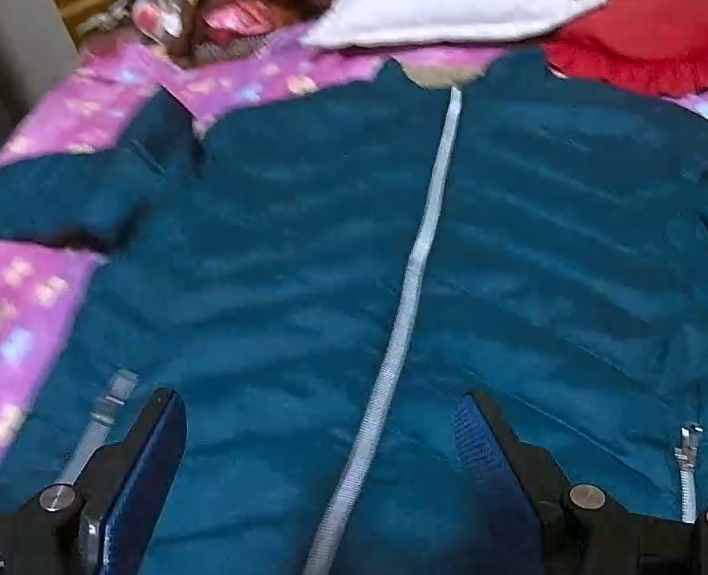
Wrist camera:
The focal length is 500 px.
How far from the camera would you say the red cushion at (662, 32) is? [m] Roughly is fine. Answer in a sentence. The depth is 0.47 m.
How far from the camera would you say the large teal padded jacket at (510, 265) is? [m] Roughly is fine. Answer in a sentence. The depth is 0.31 m.
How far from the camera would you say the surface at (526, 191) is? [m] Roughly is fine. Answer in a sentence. The depth is 0.36 m.
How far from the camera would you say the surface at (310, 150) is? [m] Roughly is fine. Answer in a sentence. The depth is 0.44 m.
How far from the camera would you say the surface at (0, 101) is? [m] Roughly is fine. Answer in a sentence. The depth is 1.18 m.
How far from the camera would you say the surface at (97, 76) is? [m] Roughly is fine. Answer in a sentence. The depth is 0.82 m.
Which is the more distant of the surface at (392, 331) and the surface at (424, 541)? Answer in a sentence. The surface at (392, 331) lies farther out.
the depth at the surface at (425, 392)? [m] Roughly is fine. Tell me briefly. Somewhere near 0.26 m.
